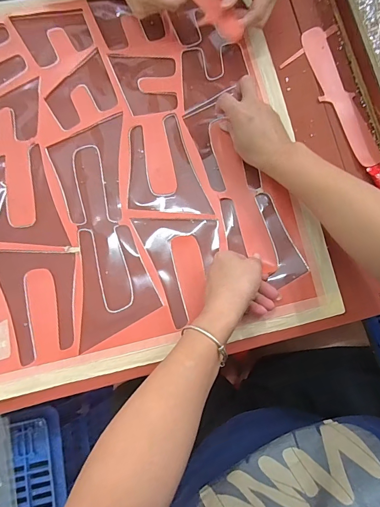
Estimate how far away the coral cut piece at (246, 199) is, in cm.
45.0
